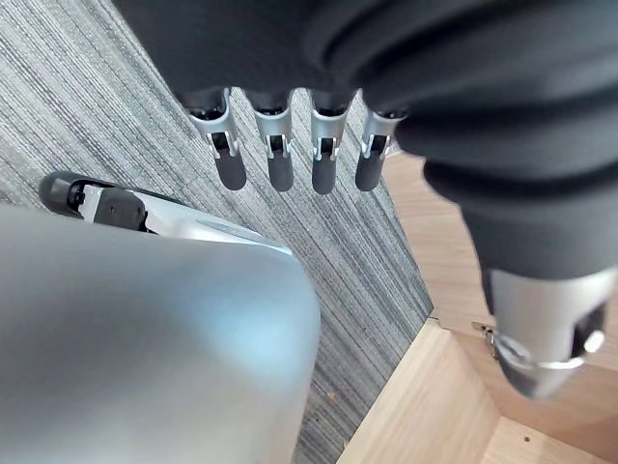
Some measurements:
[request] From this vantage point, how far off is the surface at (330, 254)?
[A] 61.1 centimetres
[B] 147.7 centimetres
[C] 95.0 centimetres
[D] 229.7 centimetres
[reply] A
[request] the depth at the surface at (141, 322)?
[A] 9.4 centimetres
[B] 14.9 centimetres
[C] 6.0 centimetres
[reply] C
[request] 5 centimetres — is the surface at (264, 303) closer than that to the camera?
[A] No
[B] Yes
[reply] A
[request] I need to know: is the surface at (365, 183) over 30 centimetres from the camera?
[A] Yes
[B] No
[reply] B
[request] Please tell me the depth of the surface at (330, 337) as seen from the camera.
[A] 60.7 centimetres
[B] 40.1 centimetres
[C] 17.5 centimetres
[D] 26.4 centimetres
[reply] A
